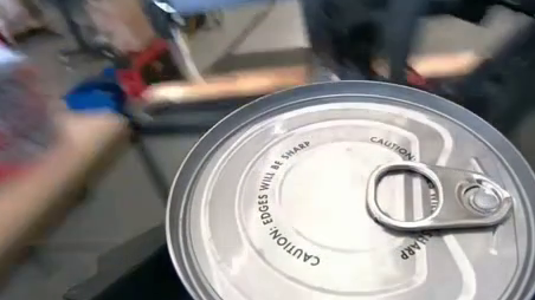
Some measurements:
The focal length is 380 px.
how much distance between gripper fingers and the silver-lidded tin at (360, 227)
2.5 centimetres

